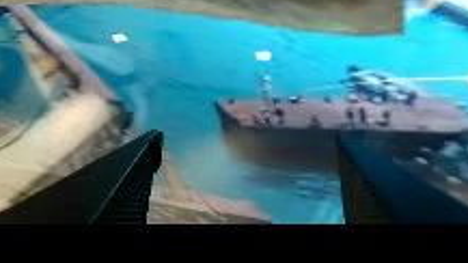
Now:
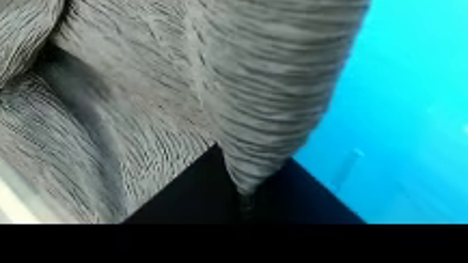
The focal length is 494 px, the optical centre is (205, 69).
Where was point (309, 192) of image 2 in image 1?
on the gripper
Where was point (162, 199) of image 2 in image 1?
on the gripper
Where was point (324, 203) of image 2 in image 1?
on the gripper
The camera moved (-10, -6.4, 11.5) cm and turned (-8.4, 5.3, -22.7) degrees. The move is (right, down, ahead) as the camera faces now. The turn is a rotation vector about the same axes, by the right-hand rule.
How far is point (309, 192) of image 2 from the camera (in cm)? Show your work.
Match in image 1: it moves with the camera, so can't triangulate
Estimated depth ≈ 11.8 cm
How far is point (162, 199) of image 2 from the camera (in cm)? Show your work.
Match in image 1: it moves with the camera, so can't triangulate
Estimated depth ≈ 11.4 cm
